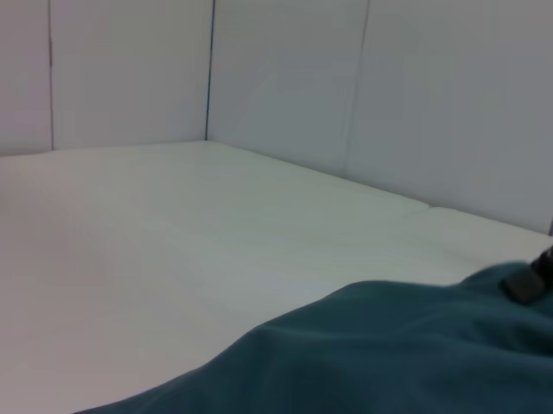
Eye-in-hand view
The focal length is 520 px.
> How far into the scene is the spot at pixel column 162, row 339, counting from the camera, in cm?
41.1
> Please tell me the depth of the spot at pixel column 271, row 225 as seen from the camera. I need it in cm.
70.9
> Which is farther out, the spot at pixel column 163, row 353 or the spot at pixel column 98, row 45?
spot at pixel column 98, row 45
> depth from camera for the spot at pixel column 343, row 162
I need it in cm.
105.0
